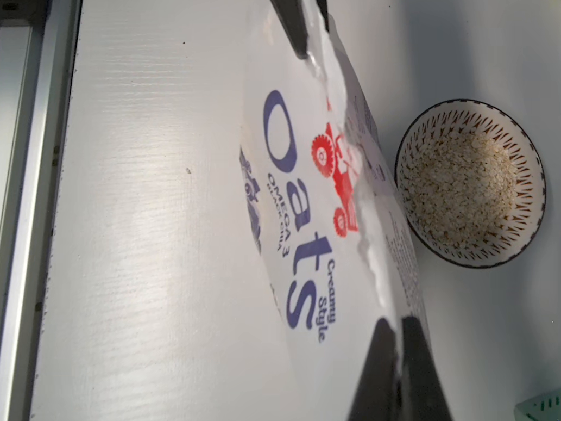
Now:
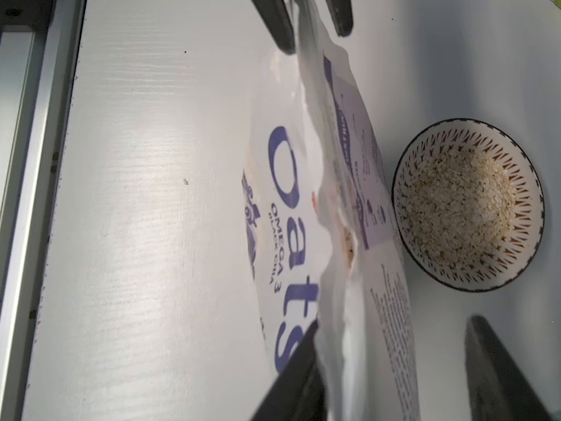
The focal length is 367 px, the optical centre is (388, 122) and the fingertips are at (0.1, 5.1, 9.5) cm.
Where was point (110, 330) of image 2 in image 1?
[117, 319]
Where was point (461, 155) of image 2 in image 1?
[461, 137]
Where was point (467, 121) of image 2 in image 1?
[467, 101]
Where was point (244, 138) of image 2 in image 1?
[239, 114]
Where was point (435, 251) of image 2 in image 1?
[438, 231]
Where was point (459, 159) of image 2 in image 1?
[459, 140]
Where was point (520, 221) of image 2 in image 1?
[522, 199]
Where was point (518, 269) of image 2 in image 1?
[522, 245]
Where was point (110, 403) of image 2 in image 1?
[119, 391]
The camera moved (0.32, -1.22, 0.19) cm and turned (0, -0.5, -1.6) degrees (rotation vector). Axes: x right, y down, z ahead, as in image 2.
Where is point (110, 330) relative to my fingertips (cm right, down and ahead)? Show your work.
Same point in image 1: (117, 319)
Lens distortion: small
With the camera's turn undone = (117, 319) rotated by (0, 0.5, 1.6) degrees = (117, 310)
Parallax in y = 310 - 330 = -20 px
Pixels from centre = 310 - 122 = 188 px
Depth = (focal length × move down - pixels from centre × move ahead) / parallax = (367 × (-1.22) - 188 × 0.19) / (-20) = (-447.74 - 35.72) / (-20) = -483.46 / (-20) = 24.2 cm
Right of the camera ≈ -18.5 cm
Down from the camera ≈ 12.8 cm
From the fingertips = (right, down, depth) - fingertips = (-18.5, 12.8, 24.2) - (0.1, 5.1, 9.5) = (-18.6, 7.7, 14.7) cm
Is that point where the fingertips would close? no
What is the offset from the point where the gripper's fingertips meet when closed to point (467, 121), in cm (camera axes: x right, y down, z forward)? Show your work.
Same point in image 1: (467, 101)
Lens distortion: small, but non-square pixels can throw off triangulation
Estimated depth ≈ 28.5 cm
Right of the camera = (x - centre x) × depth / focal length = (467 - 388) × 28.5 / 367 = 6.1 cm
Down from the camera = (y - centre y) × depth / focal length = (121 - 122) × 28.5 / 367 = -0.1 cm
From the fingertips = (right, down, depth) - fingertips = (6.1, -0.1, 28.5) - (0.1, 5.1, 9.5) = (6.0, -5.2, 19.0) cm
Is that point where the fingertips would close? no
